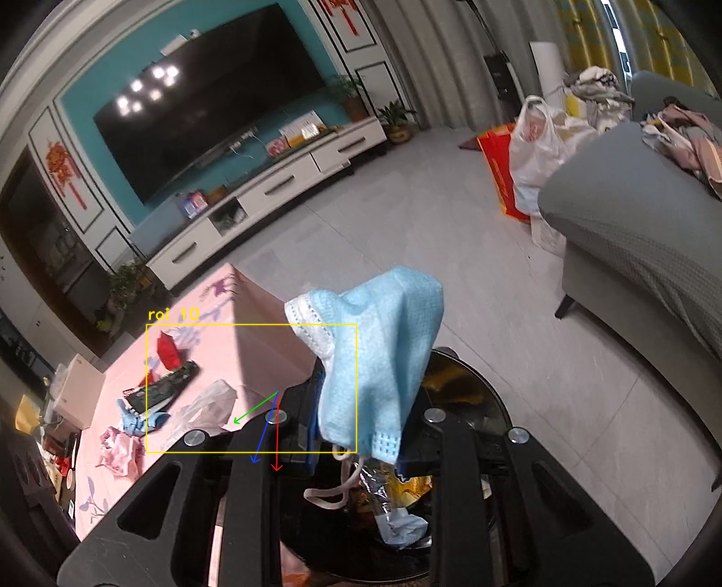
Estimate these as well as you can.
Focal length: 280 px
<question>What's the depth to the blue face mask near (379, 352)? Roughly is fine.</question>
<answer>0.08m</answer>
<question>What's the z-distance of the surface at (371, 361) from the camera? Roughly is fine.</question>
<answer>0.08m</answer>
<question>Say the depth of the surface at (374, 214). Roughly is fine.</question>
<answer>1.38m</answer>
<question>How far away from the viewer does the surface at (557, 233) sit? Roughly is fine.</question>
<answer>0.66m</answer>
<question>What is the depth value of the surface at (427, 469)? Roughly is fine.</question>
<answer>0.07m</answer>
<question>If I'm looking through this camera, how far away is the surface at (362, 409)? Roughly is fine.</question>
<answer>0.08m</answer>
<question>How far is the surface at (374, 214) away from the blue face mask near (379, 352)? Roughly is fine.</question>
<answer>1.37m</answer>
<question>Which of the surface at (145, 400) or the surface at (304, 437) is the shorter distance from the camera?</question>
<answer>The surface at (304, 437)</answer>
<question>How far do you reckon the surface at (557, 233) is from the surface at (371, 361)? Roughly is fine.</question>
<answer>0.86m</answer>
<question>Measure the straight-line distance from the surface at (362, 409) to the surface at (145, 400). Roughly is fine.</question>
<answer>0.42m</answer>
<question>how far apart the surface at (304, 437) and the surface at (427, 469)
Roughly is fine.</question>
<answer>0.04m</answer>
